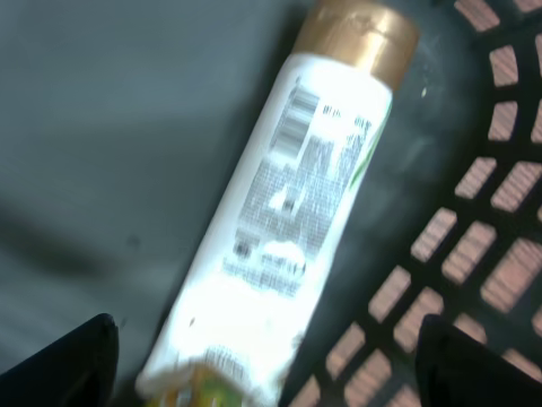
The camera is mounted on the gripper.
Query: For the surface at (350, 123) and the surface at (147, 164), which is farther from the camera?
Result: The farther one is the surface at (147, 164).
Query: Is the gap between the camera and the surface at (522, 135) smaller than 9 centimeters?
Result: no
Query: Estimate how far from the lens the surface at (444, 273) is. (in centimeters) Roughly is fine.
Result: About 16 centimeters.
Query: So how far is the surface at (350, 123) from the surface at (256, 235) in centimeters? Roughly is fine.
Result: My estimate is 6 centimeters.
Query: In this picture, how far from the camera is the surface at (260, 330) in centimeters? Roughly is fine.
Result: The surface at (260, 330) sits about 17 centimeters away.
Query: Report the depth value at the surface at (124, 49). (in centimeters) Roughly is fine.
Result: About 17 centimeters.
